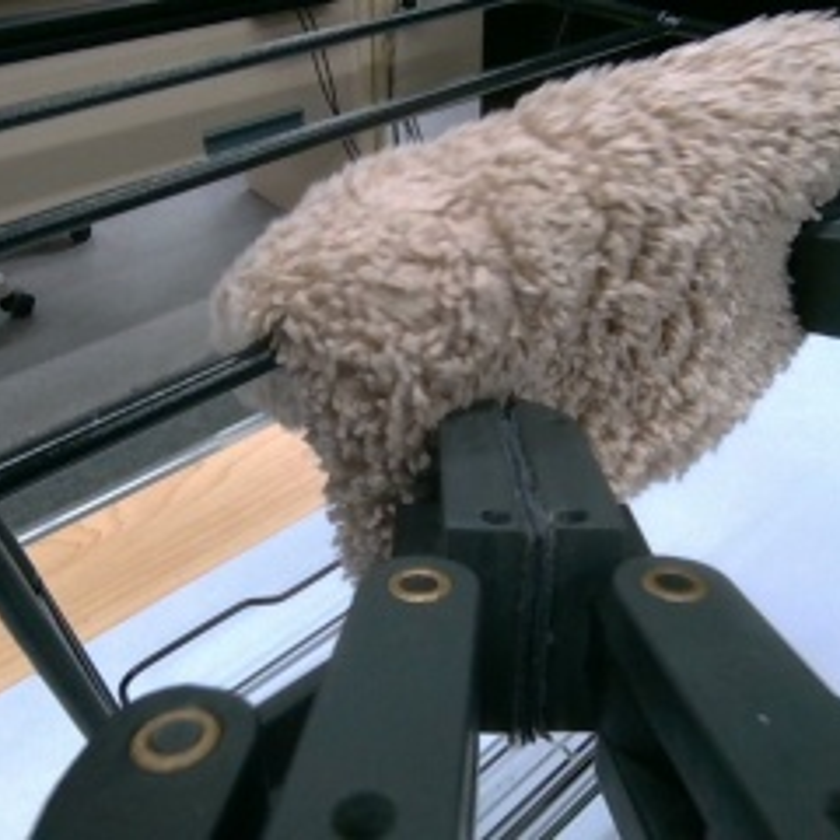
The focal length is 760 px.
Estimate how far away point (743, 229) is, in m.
0.125
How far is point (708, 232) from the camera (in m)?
0.117
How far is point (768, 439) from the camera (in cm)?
47.1
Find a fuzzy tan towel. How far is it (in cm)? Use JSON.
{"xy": [533, 257], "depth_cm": 10.5}
